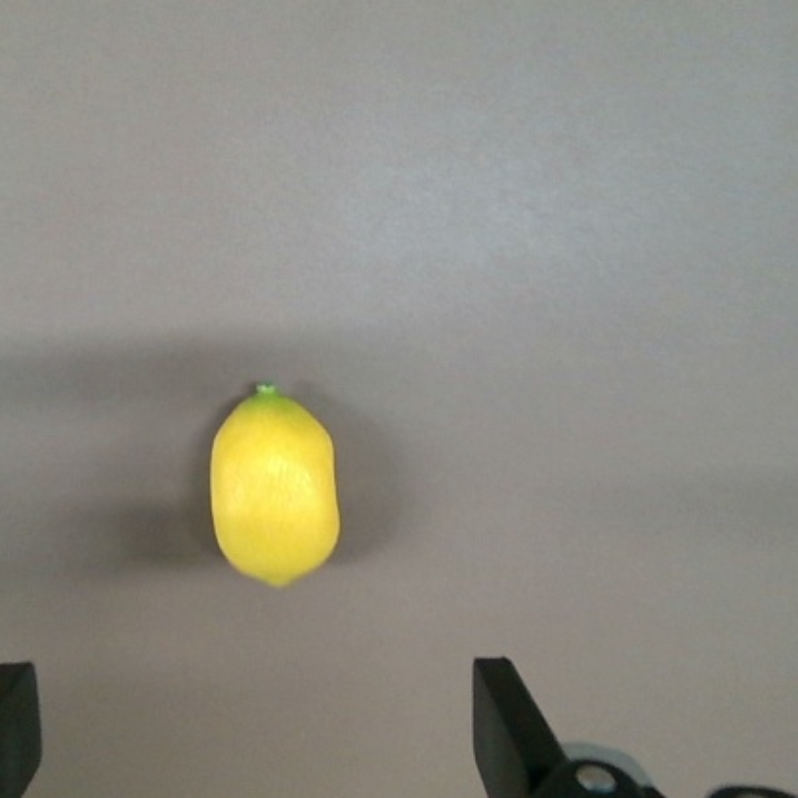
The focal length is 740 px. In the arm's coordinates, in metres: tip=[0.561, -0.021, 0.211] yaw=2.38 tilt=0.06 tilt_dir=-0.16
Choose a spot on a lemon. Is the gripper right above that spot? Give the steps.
Lemon: pixel (273, 489)
Going straight down, the gripper lands at: (292, 494)
Offset right in the image ≈ -0.007 m
Offset up in the image ≈ 0.002 m
Image right, in the arm's axes = (cos(yaw), sin(yaw)) = (cos(2.38), sin(2.38)) = (-0.724, 0.690)
Image up, in the arm's axes = (-sin(yaw), cos(yaw)) = (-0.690, -0.724)
Move = offset right × image right + offset up × image up = -0.007 × (-0.724, 0.690) + 0.002 × (-0.690, -0.724) = (0.004, -0.006) m
New position = tip + move = (0.561, -0.021) + (0.004, -0.006) = (0.565, -0.027) m
Distance to move = √(0.004² + (-0.006)²) = 0.007 m
Lined up (within 0.02 m)? 0.007 < 0.02, so yes
